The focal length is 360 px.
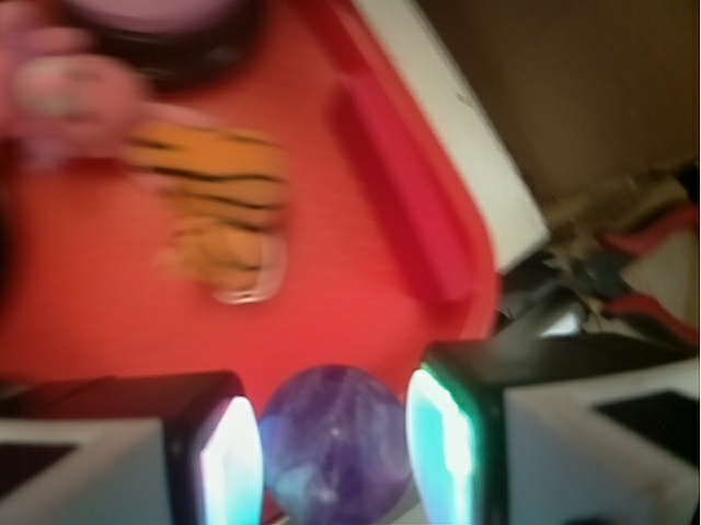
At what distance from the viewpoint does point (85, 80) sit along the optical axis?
102 mm

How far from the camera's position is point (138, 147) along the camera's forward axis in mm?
98

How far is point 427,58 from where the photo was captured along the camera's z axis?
0.567ft

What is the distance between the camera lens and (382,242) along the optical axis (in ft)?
0.525

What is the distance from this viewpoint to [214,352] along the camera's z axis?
140mm

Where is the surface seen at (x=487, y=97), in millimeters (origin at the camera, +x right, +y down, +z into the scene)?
(78, -85, 177)

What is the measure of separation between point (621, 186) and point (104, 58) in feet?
0.702

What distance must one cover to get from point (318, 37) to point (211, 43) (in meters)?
0.049

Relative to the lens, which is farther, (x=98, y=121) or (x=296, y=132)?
(x=296, y=132)

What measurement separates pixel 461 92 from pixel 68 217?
0.184 metres

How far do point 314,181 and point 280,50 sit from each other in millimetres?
58

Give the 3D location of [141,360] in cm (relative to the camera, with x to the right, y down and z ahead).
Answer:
(-7.2, 3.5, 13.4)

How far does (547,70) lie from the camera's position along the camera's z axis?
5.99 inches

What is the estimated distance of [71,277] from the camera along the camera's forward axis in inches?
5.08

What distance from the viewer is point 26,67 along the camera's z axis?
9.6cm

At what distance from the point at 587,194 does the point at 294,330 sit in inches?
6.12

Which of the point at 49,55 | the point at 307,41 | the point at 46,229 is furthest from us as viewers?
the point at 307,41

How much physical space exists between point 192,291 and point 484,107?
6.49 inches

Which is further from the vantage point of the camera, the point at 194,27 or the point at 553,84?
the point at 553,84

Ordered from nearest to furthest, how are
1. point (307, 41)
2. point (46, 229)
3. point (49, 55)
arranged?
1. point (49, 55)
2. point (46, 229)
3. point (307, 41)

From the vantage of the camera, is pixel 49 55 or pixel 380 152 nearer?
pixel 49 55

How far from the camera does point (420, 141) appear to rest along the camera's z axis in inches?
5.40

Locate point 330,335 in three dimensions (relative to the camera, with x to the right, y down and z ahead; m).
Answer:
(-0.001, 0.028, 0.152)
